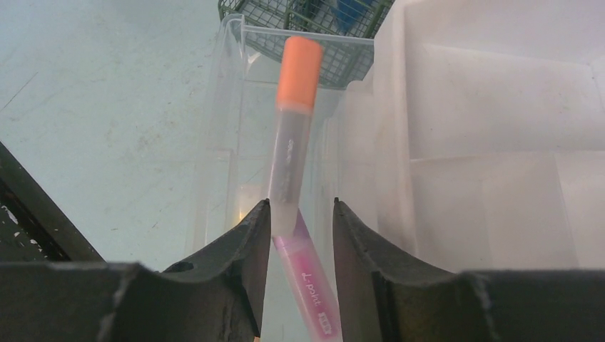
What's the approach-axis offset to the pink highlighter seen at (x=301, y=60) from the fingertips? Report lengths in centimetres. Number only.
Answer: 7.1
